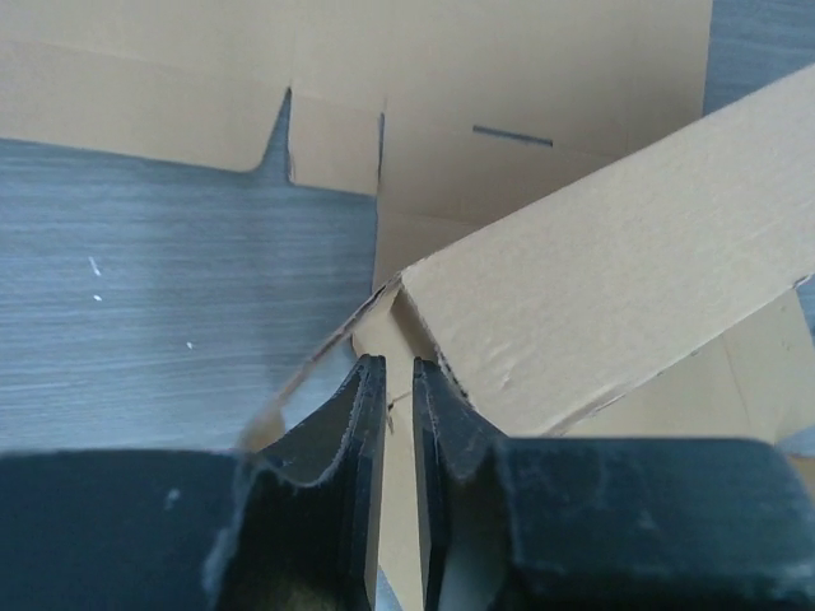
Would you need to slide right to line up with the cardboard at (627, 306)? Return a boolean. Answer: true
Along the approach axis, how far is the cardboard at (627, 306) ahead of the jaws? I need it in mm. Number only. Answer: 12
